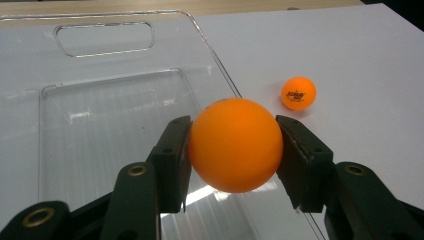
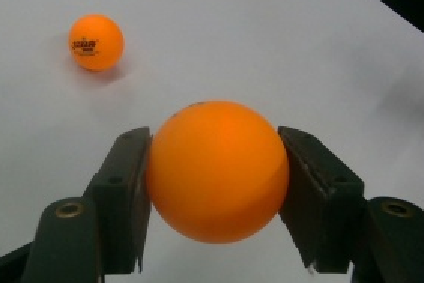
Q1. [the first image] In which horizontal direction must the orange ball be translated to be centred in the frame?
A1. Left

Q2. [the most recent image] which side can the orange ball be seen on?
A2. Left

